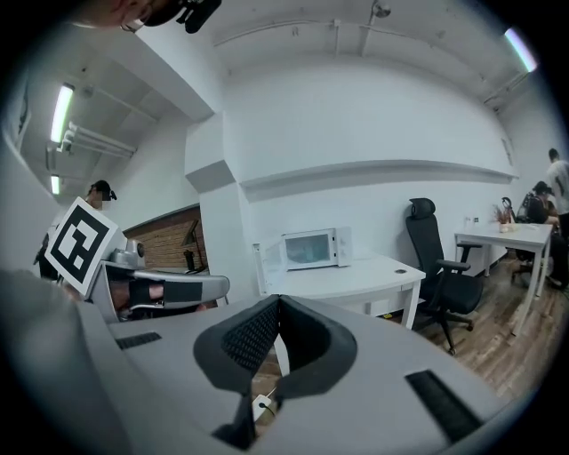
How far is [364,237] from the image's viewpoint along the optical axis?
3.348 feet

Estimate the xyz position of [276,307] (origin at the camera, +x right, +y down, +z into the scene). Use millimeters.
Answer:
(-6, 62, 97)

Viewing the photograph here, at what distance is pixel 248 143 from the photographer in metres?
0.985

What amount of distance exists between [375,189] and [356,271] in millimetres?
742

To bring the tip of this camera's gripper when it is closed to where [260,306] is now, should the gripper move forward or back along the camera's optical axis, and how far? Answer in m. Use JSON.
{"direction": "back", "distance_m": 0.020}

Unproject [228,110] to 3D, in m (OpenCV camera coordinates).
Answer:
(-0.525, -1.113, 0.975)

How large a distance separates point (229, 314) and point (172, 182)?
1.704 meters

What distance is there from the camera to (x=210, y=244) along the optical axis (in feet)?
3.487

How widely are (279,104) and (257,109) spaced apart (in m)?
0.202

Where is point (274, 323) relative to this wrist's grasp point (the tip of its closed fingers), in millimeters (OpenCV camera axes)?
(0, 21, -14)

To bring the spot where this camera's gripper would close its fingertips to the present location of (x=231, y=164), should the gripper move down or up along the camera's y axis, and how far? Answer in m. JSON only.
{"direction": "up", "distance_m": 0.535}

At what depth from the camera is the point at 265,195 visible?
3.760 ft

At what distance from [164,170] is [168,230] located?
0.739m

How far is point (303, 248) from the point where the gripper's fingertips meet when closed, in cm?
77.4

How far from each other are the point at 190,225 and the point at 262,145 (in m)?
1.119

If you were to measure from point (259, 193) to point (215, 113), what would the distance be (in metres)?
0.811

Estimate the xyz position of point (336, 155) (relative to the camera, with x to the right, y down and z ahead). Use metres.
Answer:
(0.392, -0.544, 0.888)

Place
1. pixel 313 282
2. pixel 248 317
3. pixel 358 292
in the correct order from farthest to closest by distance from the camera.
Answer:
pixel 313 282
pixel 358 292
pixel 248 317

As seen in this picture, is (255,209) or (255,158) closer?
(255,158)

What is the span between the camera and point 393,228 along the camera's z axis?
0.970m

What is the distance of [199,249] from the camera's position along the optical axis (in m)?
1.217

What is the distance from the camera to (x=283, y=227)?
3.716ft

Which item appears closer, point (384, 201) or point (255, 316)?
point (255, 316)

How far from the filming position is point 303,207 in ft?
3.597

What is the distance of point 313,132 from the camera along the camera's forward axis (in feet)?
2.966

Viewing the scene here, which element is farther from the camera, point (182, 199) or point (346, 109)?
point (182, 199)

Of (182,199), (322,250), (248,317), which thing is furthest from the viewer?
(182,199)
